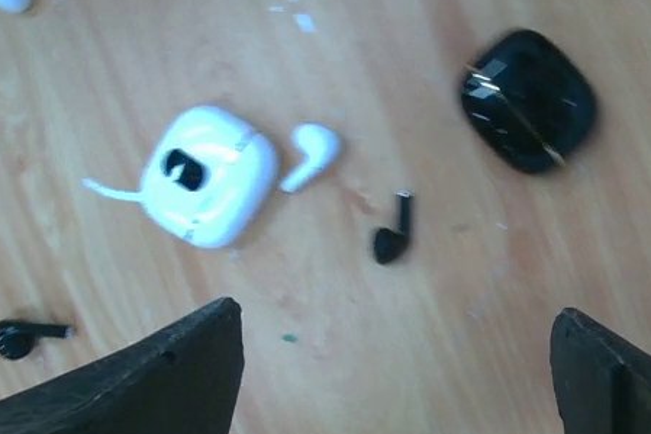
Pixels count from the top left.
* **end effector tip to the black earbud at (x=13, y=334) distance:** 20.6 centimeters
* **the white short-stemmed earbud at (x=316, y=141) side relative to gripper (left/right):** left
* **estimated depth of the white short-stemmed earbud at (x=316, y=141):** 25.0 centimeters
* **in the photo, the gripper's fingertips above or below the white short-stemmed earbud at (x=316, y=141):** below
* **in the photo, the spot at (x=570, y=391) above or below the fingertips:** below
